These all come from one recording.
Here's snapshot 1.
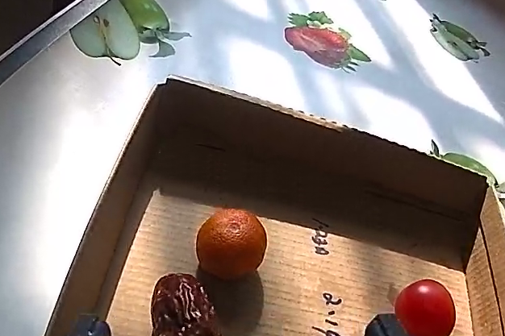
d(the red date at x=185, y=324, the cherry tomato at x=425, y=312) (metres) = 0.11
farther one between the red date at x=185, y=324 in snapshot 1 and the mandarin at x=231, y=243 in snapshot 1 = mandarin
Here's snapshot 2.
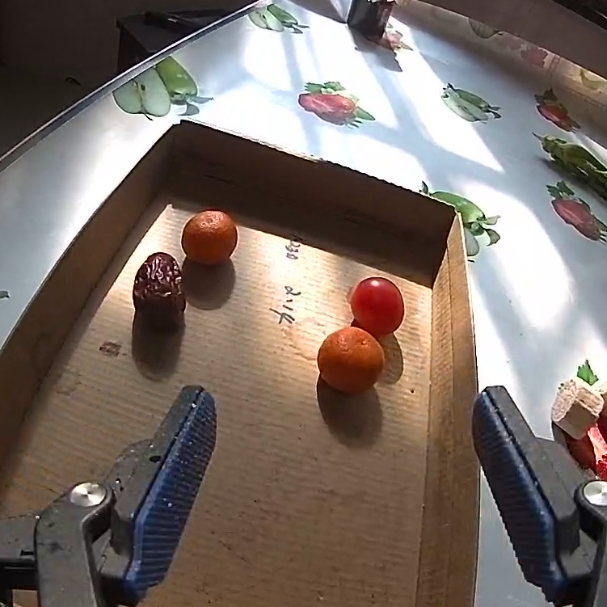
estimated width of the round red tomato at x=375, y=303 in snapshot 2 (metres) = 0.03
